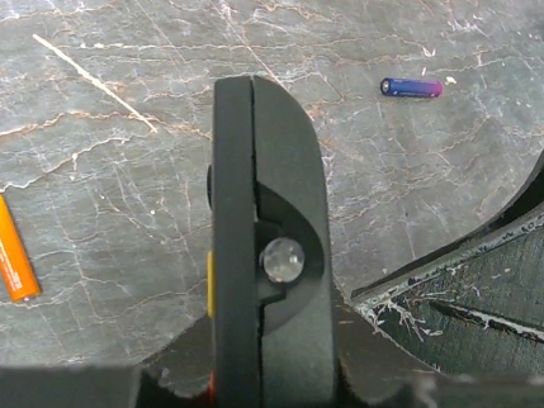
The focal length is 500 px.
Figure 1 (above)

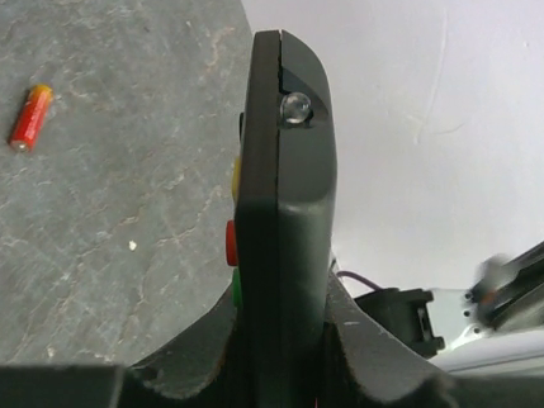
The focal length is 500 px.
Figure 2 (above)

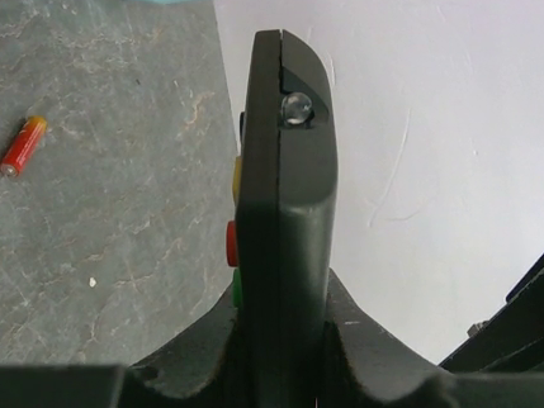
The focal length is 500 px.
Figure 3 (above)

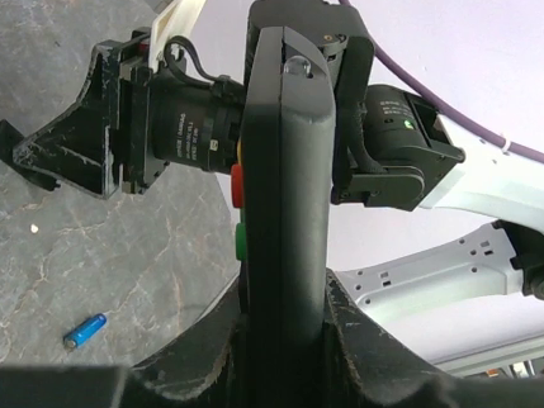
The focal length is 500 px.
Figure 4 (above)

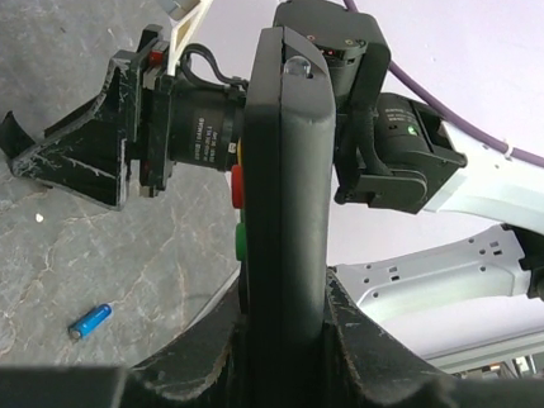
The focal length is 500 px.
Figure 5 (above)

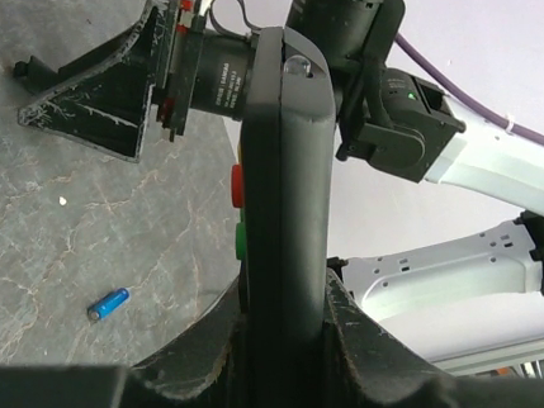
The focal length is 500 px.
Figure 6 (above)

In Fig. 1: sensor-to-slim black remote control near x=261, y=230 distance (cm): 8
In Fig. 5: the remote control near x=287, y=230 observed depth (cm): 8
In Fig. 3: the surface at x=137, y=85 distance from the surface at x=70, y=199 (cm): 17
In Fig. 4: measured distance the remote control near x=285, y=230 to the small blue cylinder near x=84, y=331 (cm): 32
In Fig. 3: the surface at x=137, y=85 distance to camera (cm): 46
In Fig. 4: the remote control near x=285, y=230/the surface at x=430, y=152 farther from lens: surface at x=430, y=152
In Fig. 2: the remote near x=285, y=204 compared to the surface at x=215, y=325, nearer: remote near x=285, y=204
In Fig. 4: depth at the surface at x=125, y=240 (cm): 47
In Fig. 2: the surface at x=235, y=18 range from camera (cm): 69
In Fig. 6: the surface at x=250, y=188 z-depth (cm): 8
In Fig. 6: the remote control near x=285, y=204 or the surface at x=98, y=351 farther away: surface at x=98, y=351
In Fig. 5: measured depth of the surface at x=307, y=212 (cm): 8
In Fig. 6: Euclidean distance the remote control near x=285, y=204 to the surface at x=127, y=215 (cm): 38
